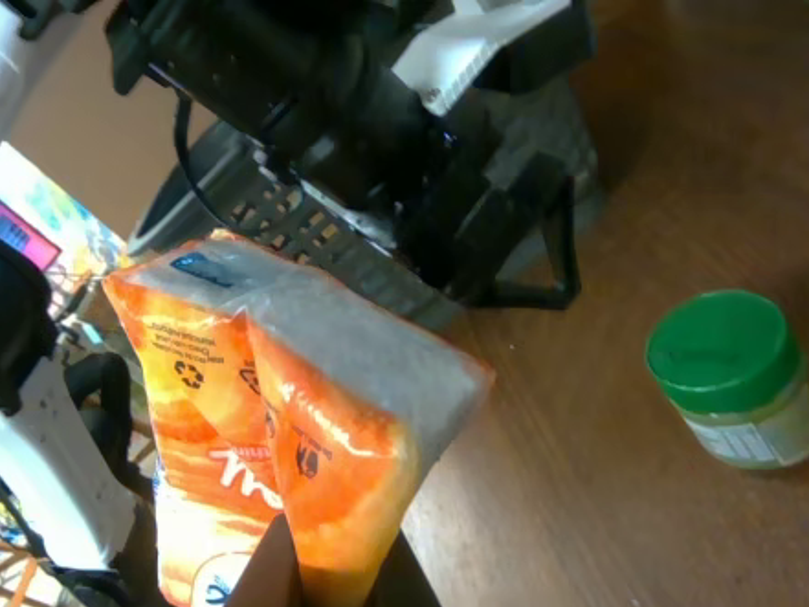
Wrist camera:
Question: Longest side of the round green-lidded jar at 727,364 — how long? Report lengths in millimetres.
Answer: Around 100 mm long.

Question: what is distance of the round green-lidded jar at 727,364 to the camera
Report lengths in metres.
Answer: The depth is 0.294 m.

